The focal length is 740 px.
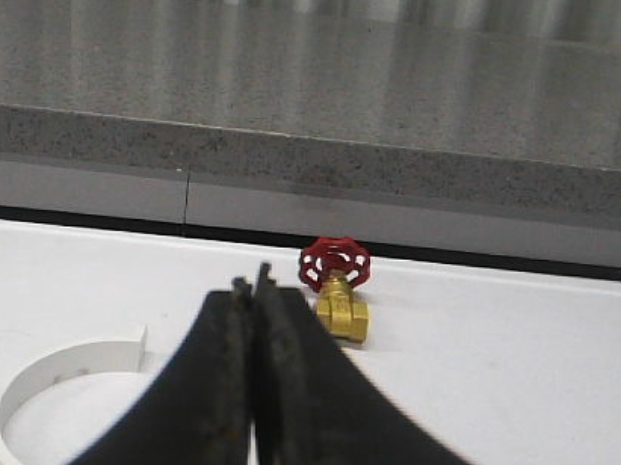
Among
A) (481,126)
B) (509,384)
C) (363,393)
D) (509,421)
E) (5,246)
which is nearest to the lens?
(363,393)

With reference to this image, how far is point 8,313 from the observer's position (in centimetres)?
47.6

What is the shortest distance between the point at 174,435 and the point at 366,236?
1.807 feet

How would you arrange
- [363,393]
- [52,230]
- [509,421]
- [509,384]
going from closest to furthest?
[363,393] < [509,421] < [509,384] < [52,230]

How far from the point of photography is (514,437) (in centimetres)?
44.1

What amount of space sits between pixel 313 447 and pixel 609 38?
122.4 centimetres

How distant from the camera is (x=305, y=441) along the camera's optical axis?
0.078 metres

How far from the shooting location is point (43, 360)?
412 millimetres

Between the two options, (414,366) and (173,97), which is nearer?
(414,366)

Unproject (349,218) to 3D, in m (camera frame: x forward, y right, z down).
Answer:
(0.615, 0.032, -0.012)

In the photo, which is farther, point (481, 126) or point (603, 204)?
point (481, 126)

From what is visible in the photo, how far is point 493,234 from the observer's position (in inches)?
24.76

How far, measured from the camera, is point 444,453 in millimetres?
77

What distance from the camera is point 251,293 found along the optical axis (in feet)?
0.444

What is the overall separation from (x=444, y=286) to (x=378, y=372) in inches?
5.47

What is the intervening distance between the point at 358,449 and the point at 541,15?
1176mm

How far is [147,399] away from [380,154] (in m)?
0.504

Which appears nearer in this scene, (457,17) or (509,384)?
(509,384)

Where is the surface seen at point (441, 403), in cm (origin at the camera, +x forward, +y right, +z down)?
(45.9, 7.7, 10.0)

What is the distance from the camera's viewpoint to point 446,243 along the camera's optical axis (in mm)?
632

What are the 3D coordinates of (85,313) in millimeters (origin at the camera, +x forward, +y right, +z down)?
(487, -149, 54)

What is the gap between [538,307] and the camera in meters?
0.584

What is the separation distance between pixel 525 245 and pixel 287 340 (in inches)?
22.14
